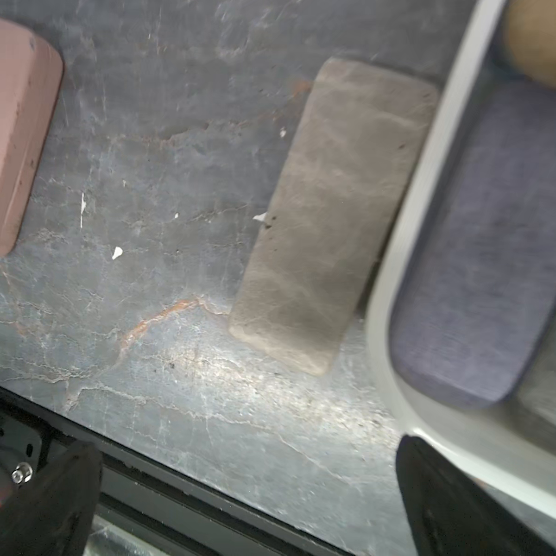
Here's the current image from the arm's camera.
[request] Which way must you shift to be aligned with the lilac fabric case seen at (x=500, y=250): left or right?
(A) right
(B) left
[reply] A
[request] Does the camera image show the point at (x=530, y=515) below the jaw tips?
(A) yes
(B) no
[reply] A
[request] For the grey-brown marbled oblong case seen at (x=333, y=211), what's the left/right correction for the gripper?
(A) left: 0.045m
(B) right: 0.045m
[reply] B
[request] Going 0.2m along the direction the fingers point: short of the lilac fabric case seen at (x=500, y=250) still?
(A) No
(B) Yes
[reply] A
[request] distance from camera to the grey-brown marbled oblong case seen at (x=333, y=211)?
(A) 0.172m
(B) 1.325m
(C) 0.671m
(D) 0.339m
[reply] A
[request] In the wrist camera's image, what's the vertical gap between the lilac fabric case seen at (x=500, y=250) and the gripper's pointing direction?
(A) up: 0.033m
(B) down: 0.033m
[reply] A
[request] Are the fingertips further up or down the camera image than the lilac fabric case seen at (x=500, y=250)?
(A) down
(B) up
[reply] A
